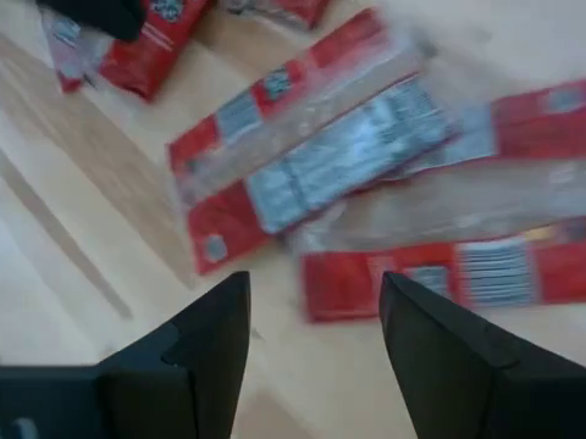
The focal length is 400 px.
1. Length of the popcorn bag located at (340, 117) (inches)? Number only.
6.3
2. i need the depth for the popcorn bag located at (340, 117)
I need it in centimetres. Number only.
20.0
